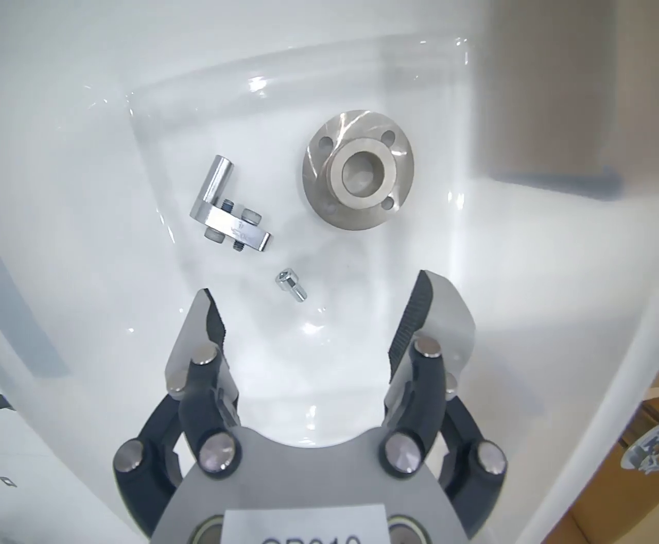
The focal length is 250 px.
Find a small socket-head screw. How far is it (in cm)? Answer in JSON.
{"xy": [292, 285], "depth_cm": 16.1}
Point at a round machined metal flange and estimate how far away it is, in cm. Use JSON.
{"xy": [357, 172], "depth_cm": 13.4}
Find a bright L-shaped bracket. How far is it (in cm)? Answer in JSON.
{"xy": [228, 215], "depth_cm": 13.8}
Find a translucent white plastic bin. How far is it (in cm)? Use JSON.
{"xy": [515, 258], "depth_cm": 15.7}
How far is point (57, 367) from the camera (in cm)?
18.9
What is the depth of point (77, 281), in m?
0.159
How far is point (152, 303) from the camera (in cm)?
16.7
